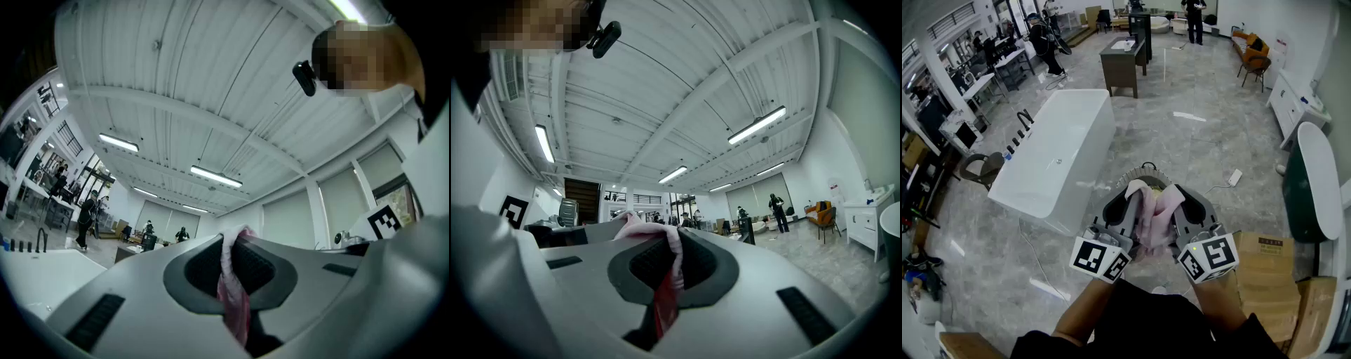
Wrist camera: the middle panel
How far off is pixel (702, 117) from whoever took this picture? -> 174 centimetres
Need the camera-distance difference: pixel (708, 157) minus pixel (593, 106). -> 180 centimetres
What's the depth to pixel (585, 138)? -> 177 centimetres
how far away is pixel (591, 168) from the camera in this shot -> 287 centimetres
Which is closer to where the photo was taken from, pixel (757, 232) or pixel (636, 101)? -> pixel (636, 101)
